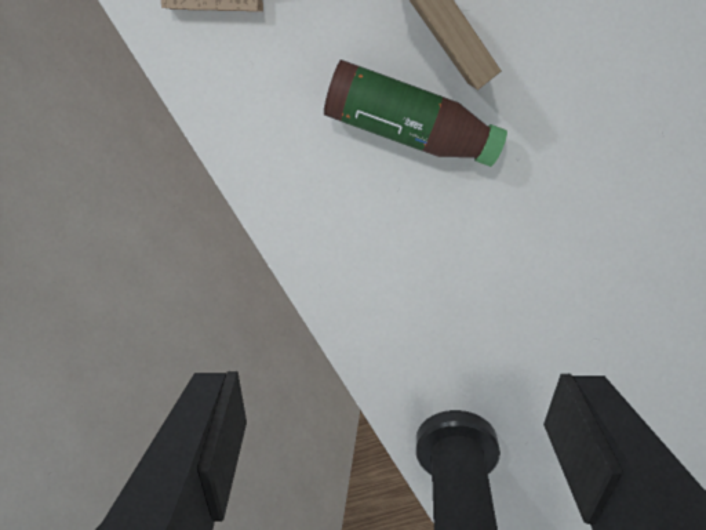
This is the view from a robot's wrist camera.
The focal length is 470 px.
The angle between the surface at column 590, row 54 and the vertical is 90 degrees.
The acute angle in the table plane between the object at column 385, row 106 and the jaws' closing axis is 18 degrees.
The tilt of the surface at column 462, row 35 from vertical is 90 degrees.
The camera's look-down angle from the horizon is 65 degrees.
